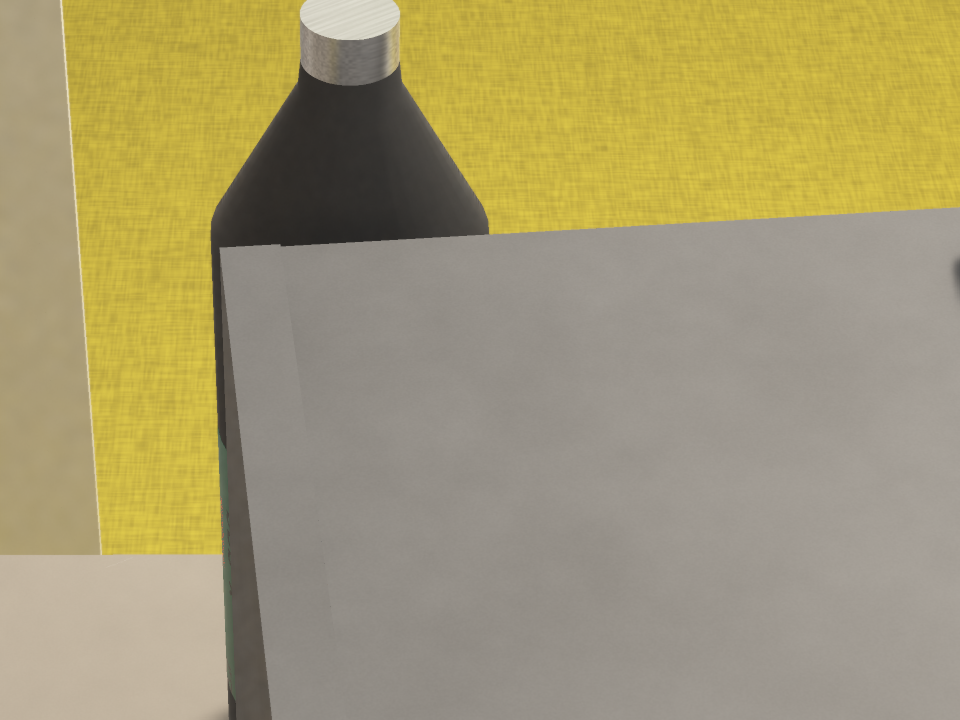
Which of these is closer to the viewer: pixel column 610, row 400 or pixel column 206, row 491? Pixel column 610, row 400
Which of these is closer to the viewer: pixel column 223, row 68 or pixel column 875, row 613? Pixel column 875, row 613
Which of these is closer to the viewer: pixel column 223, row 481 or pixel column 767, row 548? Pixel column 767, row 548
